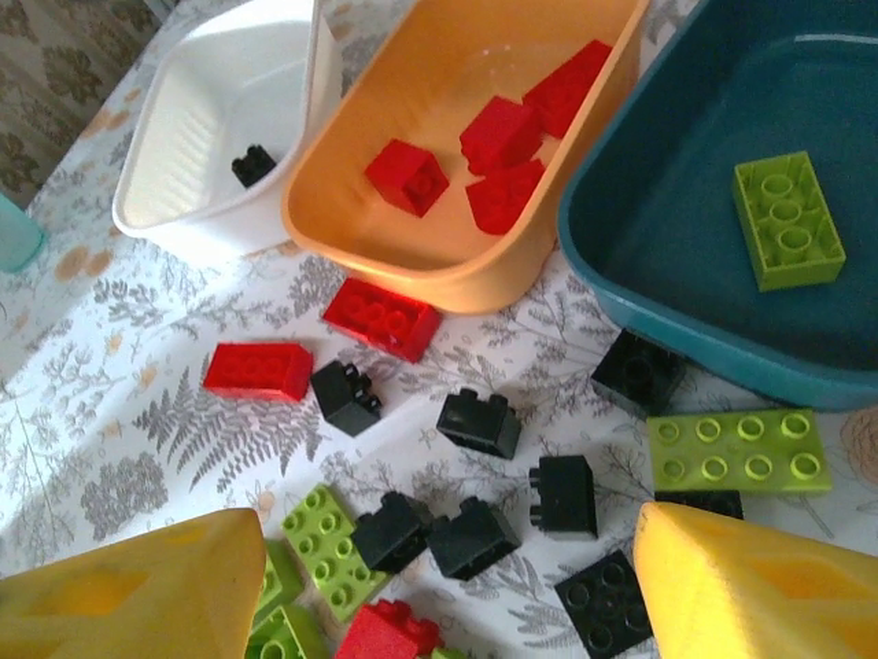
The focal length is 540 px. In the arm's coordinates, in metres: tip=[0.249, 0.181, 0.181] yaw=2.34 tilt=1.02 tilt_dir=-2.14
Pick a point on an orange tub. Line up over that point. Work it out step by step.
Orange tub: pixel (456, 54)
Spot straight below the gripper: (579, 594)
Gap right in the image ≈ -0.038 m
Gap up in the image ≈ 0.365 m
Image right, in the arm's axes = (cos(yaw), sin(yaw)) = (cos(2.34), sin(2.34)) = (-0.696, 0.718)
Image up, in the arm's axes = (-sin(yaw), cos(yaw)) = (-0.718, -0.696)
Move = gap right × image right + gap up × image up = -0.038 × (-0.696, 0.718) + 0.365 × (-0.718, -0.696) = (-0.236, -0.281) m
Goal = tip + move = (0.249, 0.181) + (-0.236, -0.281) = (0.013, -0.100) m
Distance to move = √((-0.236)² + (-0.281)²) = 0.367 m
Lined up already (within 0.02 m)? 0.367 ≥ 0.02, so no
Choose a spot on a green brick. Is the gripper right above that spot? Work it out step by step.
Green brick: pixel (793, 246)
Spot straight below the gripper: (579, 594)
Gap right in the image ≈ 0.120 m
Gap up in the image ≈ 0.143 m
Image right, in the arm's axes = (cos(yaw), sin(yaw)) = (cos(2.34), sin(2.34)) = (-0.696, 0.718)
Image up, in the arm's axes = (-sin(yaw), cos(yaw)) = (-0.718, -0.696)
Move = gap right × image right + gap up × image up = 0.120 × (-0.696, 0.718) + 0.143 × (-0.718, -0.696) = (-0.186, -0.013) m
Goal = tip + move = (0.249, 0.181) + (-0.186, -0.013) = (0.063, 0.168) m
Distance to move = √((-0.186)² + (-0.013)²) = 0.186 m
Lined up (within 0.02 m)? 0.186 ≥ 0.02, so no
